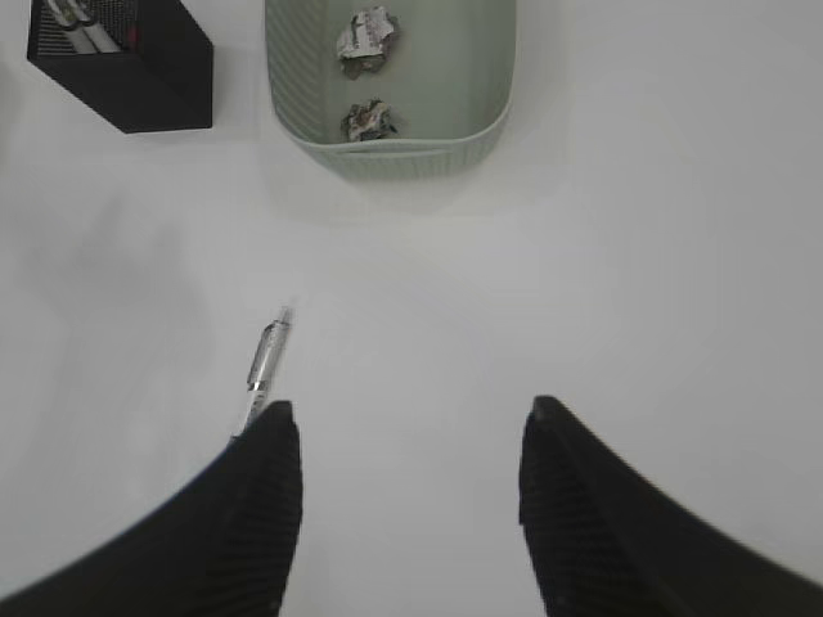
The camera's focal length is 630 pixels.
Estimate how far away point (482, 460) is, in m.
0.425
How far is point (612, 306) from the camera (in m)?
0.432
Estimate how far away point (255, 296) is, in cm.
46.3
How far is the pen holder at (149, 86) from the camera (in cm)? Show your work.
Physical span ≈ 12.4 cm
Edge pixels: (37, 66), (212, 66)
Apparent span = 212 − 37 = 175 px
Distance = focal length × physical span ÷ apparent span = 630 × 12.4 ÷ 175 = 44.6 cm
